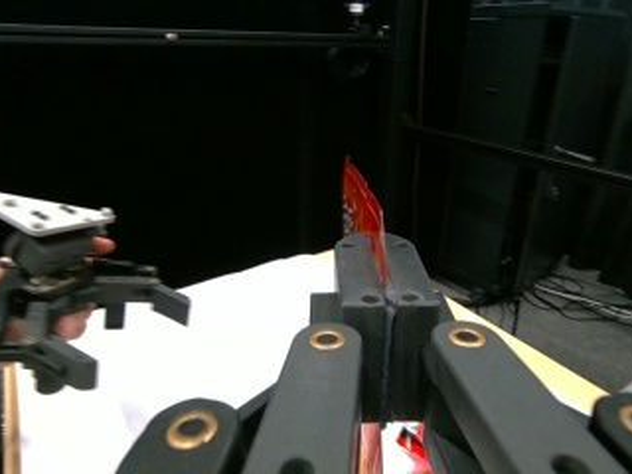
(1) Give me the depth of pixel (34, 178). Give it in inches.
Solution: About 45.0 inches.
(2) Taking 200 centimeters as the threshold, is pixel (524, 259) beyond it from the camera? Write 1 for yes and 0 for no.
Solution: 0
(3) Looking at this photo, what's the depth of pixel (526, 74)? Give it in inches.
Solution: About 56.9 inches.
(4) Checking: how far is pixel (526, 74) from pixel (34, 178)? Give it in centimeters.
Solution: About 154.5 centimeters.
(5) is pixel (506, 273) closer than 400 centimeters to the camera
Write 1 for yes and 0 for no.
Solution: 1
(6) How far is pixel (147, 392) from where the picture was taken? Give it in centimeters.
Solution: About 48.7 centimeters.
